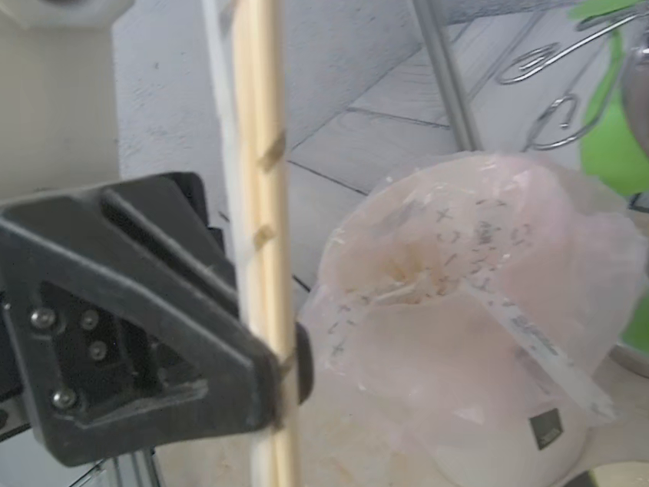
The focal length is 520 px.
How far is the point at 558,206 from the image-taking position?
1.195ft

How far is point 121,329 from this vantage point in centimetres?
13.2

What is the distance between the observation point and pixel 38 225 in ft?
0.375

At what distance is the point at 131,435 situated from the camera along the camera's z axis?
12.0 centimetres

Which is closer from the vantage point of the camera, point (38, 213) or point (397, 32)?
point (38, 213)

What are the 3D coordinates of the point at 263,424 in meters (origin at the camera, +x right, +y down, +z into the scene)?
(-0.012, 0.033, 0.097)

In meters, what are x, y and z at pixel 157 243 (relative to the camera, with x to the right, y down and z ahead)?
(-0.042, 0.001, 0.126)

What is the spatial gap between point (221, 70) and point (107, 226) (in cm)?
5.1

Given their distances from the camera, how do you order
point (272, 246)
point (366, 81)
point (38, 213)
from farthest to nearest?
point (366, 81)
point (38, 213)
point (272, 246)

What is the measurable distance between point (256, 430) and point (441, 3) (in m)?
0.838

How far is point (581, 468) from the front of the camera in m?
0.457

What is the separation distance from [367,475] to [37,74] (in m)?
0.511

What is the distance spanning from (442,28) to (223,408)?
0.814 metres

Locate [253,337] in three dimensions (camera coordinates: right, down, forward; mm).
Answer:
(-14, 17, 97)

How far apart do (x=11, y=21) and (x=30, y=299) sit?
6.1 centimetres

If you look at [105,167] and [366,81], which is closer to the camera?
[105,167]

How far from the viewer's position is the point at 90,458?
12.8 centimetres

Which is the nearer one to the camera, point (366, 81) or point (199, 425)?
point (199, 425)

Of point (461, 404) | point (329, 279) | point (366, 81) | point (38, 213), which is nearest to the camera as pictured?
point (38, 213)

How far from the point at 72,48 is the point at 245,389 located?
0.312ft

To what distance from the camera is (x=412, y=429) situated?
373mm

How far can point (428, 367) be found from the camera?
35.6cm

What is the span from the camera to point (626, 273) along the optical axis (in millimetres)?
334
